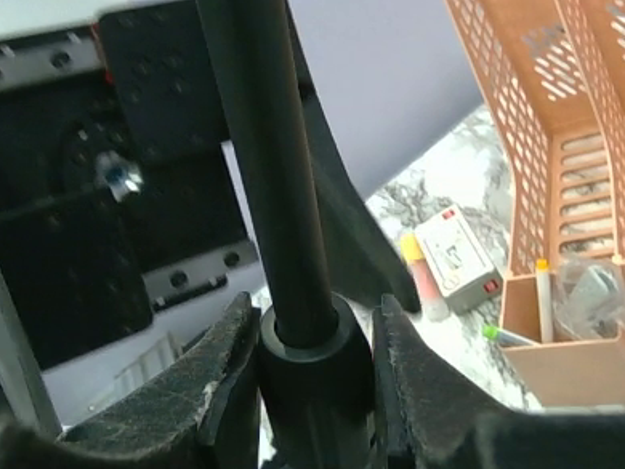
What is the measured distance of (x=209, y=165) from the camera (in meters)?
0.22

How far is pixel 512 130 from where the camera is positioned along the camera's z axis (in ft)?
1.84

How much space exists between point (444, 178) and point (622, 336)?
0.38 metres

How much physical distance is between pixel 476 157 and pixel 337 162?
1.926 ft

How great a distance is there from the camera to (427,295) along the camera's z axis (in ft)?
2.03

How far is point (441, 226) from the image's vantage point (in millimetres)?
640

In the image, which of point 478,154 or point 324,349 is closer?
point 324,349

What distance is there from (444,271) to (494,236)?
7.9 cm

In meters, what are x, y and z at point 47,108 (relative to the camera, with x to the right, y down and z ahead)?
(-0.083, -0.040, 0.201)

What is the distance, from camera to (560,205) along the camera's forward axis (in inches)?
23.81

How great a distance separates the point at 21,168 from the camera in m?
0.20

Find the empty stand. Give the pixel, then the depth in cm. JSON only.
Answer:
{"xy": [229, 77], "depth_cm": 8.3}

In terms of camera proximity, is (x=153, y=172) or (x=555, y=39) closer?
(x=153, y=172)

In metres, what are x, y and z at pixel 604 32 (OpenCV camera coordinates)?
(0.272, -0.188, 0.562)

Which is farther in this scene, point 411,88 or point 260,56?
point 411,88

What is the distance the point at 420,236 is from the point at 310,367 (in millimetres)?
551

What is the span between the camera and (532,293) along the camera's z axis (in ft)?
1.54

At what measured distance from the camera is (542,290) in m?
0.45
